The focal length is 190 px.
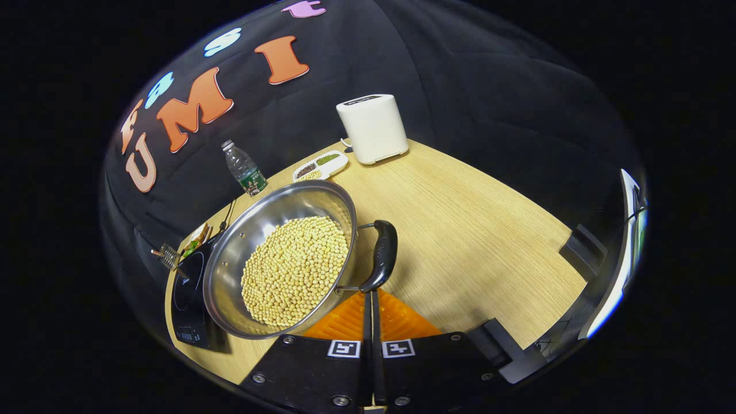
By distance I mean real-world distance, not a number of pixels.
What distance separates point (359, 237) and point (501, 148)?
61.6cm

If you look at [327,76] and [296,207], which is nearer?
[296,207]

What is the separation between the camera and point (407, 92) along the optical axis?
0.582 meters

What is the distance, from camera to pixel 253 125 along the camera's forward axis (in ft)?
1.610

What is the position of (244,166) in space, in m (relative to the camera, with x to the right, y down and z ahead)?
(-0.265, -0.110, 0.316)

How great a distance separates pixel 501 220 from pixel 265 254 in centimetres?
33.7

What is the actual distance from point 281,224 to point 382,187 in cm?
19.0

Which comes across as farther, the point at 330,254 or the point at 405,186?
the point at 405,186

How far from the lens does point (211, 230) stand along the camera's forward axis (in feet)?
1.462

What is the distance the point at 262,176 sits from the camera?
14.22 inches

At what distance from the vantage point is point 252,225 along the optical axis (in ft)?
0.896

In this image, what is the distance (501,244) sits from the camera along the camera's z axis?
159 millimetres

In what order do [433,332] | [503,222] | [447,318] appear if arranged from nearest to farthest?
[433,332] < [447,318] < [503,222]

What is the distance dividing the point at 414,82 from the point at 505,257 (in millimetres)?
776

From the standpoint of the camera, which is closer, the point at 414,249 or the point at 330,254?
the point at 414,249

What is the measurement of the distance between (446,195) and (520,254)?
140 mm

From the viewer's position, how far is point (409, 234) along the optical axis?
216 mm

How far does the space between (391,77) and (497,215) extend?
0.695m

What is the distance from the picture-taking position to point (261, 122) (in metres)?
0.498

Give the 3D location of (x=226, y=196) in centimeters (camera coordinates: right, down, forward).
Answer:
(-56.9, -6.9, 57.2)

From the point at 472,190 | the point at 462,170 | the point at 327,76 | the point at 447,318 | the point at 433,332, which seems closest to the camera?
the point at 433,332

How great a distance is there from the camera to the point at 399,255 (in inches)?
7.81

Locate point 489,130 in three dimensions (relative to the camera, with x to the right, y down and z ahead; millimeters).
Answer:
(426, -326, 487)
